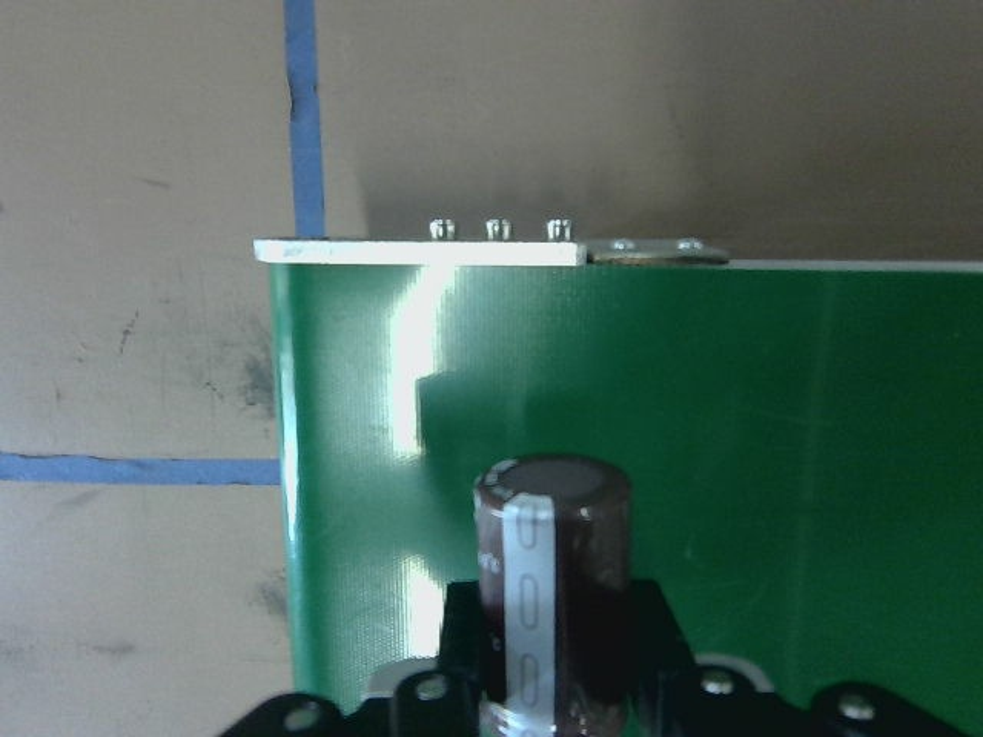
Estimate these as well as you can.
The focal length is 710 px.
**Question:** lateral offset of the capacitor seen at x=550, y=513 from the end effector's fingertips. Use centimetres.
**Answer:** left 0.3 cm

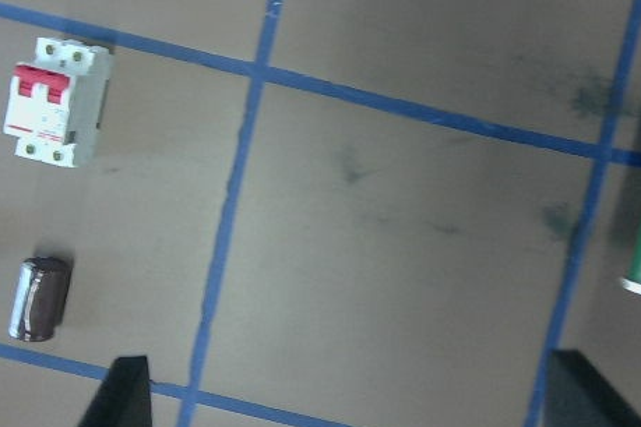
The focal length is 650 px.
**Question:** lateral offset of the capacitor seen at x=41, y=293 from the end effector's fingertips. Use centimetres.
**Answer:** left 18.6 cm

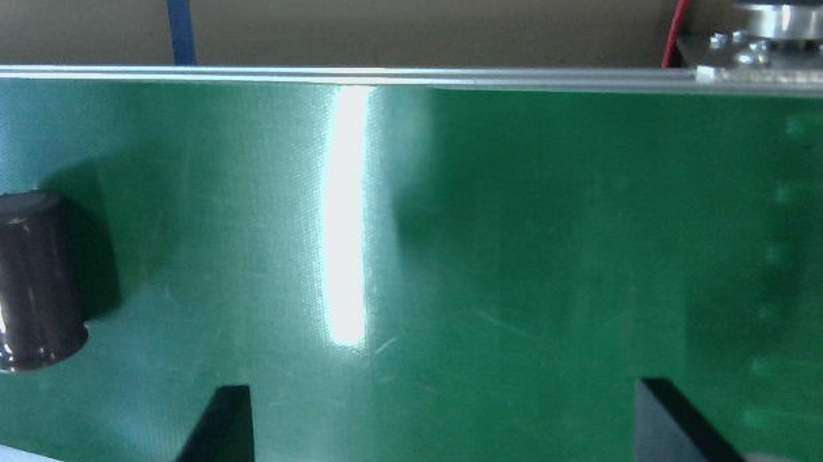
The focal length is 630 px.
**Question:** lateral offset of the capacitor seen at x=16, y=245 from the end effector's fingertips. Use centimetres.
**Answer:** left 12.5 cm

